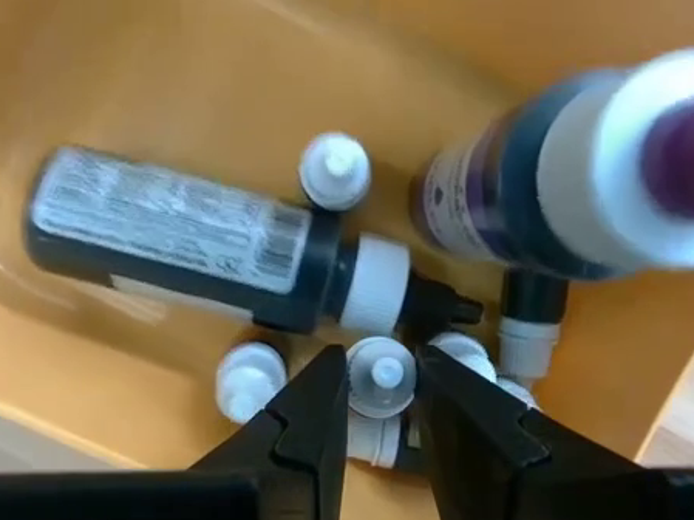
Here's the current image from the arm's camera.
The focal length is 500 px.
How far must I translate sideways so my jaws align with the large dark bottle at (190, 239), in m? 0.046 meters left
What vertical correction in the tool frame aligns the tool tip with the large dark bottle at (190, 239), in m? 0.022 meters up
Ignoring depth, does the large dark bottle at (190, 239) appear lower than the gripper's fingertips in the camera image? no
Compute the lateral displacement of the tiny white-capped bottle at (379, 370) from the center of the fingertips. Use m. 0.002 meters left
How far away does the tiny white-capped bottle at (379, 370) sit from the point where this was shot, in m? about 0.101 meters
